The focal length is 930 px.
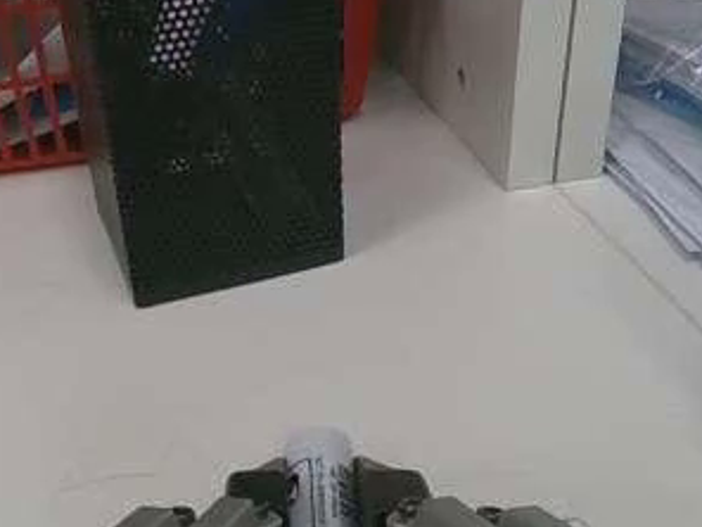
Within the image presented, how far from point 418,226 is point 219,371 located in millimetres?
100

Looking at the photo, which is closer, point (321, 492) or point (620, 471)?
point (321, 492)

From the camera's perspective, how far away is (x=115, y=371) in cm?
26.5

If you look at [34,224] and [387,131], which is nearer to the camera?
[34,224]

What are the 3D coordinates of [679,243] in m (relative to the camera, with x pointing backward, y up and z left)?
(-0.317, 0.006, -0.108)

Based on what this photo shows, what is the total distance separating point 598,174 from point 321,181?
119 millimetres

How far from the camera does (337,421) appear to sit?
0.812 ft

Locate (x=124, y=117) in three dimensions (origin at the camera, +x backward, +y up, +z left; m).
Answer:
(-0.257, 0.041, 0.063)

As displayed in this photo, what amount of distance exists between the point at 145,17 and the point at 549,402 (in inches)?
5.86

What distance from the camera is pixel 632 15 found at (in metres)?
0.366

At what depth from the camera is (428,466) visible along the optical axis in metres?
0.234

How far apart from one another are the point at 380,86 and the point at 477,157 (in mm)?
84

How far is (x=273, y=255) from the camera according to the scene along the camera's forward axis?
30.0cm

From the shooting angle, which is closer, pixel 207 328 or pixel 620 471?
pixel 620 471

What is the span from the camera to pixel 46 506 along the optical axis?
0.728 feet

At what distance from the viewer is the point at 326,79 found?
27.6 cm

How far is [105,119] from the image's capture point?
10.10 inches

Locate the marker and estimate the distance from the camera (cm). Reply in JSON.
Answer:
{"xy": [321, 497], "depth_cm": 19.2}
